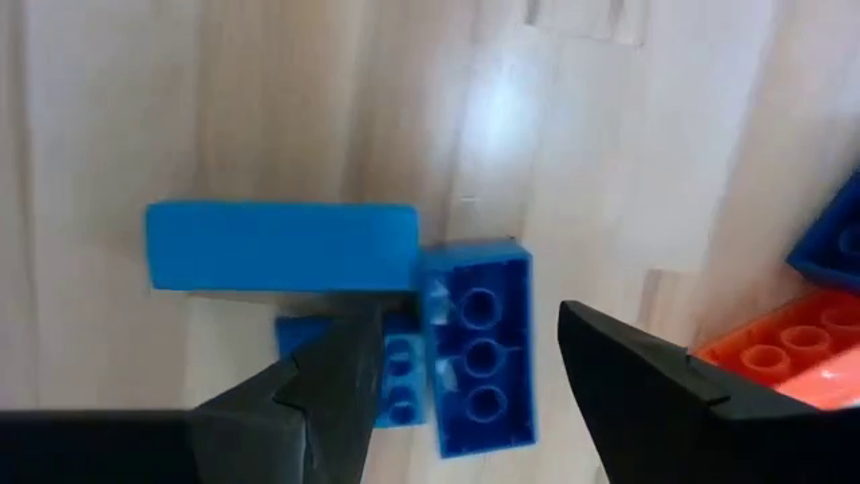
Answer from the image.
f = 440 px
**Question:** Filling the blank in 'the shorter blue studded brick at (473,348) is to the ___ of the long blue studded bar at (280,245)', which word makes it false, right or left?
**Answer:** left

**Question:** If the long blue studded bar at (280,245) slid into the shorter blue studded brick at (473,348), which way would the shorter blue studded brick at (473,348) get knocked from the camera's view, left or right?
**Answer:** right

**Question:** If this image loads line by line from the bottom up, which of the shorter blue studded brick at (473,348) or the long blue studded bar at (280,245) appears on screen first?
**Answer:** the shorter blue studded brick

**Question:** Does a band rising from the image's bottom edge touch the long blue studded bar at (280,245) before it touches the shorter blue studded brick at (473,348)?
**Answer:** no

